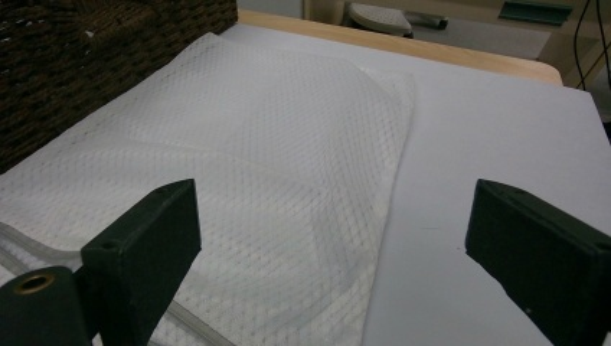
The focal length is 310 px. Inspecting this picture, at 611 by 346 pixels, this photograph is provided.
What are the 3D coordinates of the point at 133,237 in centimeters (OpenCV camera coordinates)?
(-3.5, 1.3, 6.4)

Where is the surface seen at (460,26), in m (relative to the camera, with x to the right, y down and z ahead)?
(0.882, -0.828, 1.765)

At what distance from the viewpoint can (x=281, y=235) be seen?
7.94 inches

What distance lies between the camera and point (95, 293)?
6.1 centimetres

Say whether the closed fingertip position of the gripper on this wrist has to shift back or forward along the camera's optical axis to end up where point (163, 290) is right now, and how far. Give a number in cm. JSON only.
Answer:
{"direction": "back", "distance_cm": 3.7}

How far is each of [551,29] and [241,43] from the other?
3.925ft

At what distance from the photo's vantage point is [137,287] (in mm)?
64

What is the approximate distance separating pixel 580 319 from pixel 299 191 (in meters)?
0.177

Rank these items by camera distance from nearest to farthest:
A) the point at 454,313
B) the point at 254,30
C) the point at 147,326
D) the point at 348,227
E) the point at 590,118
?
1. the point at 147,326
2. the point at 454,313
3. the point at 348,227
4. the point at 590,118
5. the point at 254,30

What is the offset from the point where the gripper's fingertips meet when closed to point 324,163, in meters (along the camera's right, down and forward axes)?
(0.007, -0.014, 0.135)

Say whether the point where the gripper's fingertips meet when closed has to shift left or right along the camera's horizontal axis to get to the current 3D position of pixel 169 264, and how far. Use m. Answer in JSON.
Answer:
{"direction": "left", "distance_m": 0.043}

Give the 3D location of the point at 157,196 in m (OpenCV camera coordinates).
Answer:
(-0.039, 0.006, 0.083)

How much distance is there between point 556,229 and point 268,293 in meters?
0.142

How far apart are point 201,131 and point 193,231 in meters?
0.197

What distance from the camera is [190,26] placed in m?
0.370

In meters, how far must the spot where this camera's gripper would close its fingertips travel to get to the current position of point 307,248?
0.093

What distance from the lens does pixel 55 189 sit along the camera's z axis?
0.230 m

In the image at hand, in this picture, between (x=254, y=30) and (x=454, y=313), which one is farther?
(x=254, y=30)

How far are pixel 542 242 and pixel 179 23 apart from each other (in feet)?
1.279

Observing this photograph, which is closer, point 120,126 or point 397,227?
point 397,227

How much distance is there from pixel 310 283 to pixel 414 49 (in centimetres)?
37.0

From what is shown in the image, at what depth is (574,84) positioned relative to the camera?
3.714 feet

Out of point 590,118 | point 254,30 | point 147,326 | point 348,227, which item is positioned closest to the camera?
point 147,326

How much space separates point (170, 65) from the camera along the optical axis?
1.146 ft

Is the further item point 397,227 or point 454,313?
point 397,227

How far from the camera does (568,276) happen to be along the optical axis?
62mm

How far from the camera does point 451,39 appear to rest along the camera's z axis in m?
1.646
